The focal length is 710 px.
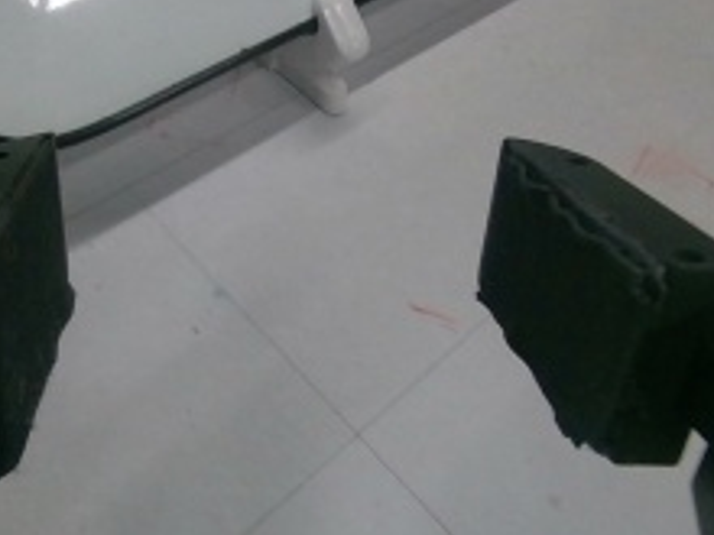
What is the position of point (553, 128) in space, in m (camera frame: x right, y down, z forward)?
(0.065, -0.047, 0.252)

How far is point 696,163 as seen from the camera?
0.258m

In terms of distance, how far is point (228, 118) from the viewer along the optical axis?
21.6 centimetres

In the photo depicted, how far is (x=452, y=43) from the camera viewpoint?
0.265 metres

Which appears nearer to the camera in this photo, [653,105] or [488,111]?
[488,111]

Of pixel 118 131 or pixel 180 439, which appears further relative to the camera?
pixel 118 131

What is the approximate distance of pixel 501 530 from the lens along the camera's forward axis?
16.6 centimetres

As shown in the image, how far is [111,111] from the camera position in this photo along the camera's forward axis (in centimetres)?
16.5

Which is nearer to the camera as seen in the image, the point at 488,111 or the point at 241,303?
the point at 241,303

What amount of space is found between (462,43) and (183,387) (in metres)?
0.170

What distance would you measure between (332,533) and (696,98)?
0.705 ft

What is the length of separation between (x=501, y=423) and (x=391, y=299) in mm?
41

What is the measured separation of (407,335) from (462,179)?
2.41 inches

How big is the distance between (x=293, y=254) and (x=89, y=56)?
7.4 centimetres

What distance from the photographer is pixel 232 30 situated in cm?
18.6

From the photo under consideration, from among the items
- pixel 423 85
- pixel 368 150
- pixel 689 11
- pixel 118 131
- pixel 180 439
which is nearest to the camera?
pixel 180 439

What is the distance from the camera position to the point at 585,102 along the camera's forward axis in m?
0.263

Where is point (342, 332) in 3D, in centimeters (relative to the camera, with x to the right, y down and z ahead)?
(-0.4, 1.7, 18.4)

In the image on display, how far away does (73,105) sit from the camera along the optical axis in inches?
6.24

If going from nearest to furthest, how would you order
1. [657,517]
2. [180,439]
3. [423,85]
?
[180,439], [657,517], [423,85]

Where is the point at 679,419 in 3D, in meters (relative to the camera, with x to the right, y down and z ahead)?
(0.037, 0.018, 0.091)

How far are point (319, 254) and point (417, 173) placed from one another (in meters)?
0.047

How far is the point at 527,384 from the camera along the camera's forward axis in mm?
190
